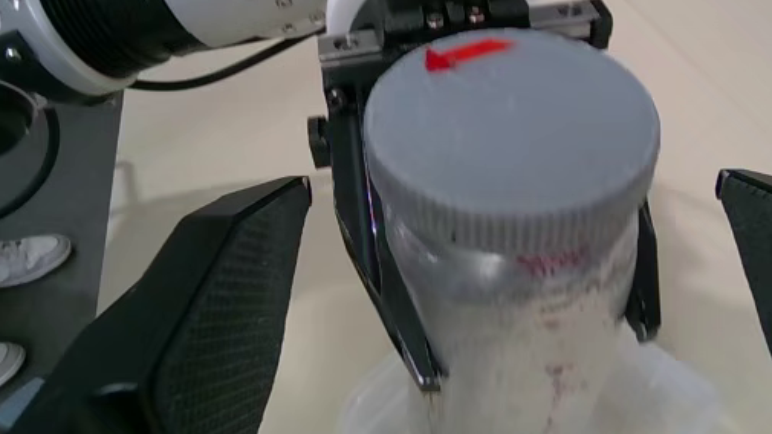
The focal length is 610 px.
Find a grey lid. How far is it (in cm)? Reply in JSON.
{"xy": [518, 148], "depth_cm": 9.2}
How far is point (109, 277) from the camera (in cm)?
29.8
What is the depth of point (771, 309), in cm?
8.8
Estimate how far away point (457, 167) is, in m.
0.09
